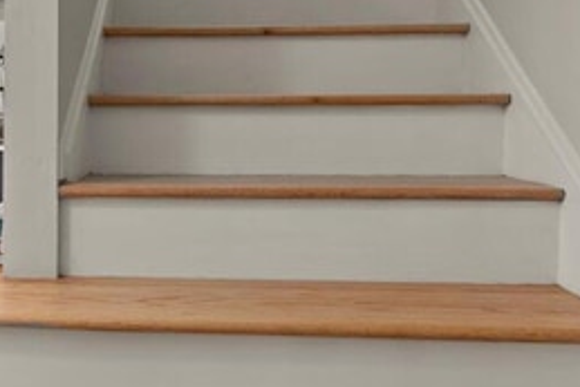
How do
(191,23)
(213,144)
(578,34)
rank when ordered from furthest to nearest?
(191,23) → (213,144) → (578,34)

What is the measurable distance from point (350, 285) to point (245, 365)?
33cm

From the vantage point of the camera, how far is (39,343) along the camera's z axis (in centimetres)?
137

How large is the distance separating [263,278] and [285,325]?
0.31 metres

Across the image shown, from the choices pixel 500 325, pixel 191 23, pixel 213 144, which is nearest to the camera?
pixel 500 325

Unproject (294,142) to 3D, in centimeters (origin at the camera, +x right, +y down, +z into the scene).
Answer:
(1, -12, 197)

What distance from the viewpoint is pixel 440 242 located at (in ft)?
5.53

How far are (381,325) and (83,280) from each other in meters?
0.58

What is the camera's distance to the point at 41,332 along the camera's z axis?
4.48ft

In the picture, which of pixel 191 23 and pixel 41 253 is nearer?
pixel 41 253

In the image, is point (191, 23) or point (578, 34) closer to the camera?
point (578, 34)

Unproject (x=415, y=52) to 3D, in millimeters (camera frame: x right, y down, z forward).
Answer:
(321, -369, 2239)

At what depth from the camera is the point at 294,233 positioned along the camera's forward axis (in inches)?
65.7

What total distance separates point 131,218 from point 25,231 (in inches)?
8.1

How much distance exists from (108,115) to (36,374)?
0.73m

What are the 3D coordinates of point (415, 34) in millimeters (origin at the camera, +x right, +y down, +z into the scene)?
(320, -415, 2229)

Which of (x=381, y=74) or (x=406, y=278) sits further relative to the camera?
(x=381, y=74)

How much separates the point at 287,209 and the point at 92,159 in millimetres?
540

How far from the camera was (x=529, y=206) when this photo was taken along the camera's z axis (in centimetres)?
169

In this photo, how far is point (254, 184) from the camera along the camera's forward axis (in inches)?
67.7

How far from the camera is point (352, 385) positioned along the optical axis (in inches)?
55.6

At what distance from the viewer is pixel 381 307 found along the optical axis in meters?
1.49

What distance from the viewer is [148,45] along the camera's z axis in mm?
2166
